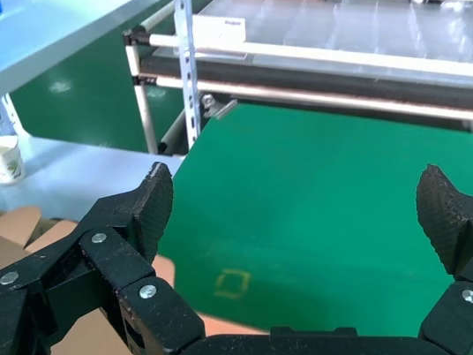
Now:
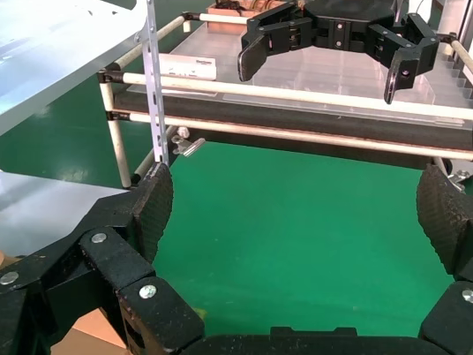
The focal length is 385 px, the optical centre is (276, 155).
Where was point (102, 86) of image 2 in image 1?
[128, 48]
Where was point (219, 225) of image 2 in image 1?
[257, 187]
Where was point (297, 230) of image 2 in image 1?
[341, 192]
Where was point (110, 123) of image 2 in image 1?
[137, 88]
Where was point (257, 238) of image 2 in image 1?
[298, 201]
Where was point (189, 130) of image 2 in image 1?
[215, 96]
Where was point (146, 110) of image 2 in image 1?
[174, 73]
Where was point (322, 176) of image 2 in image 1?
[363, 138]
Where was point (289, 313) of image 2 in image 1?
[337, 277]
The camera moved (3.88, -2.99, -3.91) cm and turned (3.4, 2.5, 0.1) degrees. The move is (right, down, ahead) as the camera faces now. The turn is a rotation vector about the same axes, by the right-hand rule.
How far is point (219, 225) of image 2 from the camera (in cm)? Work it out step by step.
Same point in image 1: (257, 187)
Lens distortion: small
With the camera's turn undone = (257, 187) rotated by (-3.4, -2.5, -0.1) degrees = (240, 210)
Shift in x = 240 − 219 = 21 px
Pixels from centre = 240 − 276 = -36 px
Depth = (focal length × move right − pixels from centre × move ahead) / shift = (385 × 3.88 − (-36) × (-3.91)) / 21 = (1493.8 − 140.76) / 21 = 1353.04 / 21 = 64.4 cm
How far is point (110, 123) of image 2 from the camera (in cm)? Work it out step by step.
Same point in image 1: (137, 88)
Lens distortion: small
With the camera's turn undone = (137, 88) rotated by (-3.4, -2.5, -0.1) degrees = (119, 111)
Shift in y = 111 − 123 = -12 px
Pixels from centre = 111 − 155 = -44 px
Depth = (focal length × move down − pixels from centre × move ahead) / shift = (385 × (-2.99) − (-44) × (-3.91)) / (-12) = (-1151.15 − 172.04) / (-12) = -1323.19 / (-12) = 110.3 cm
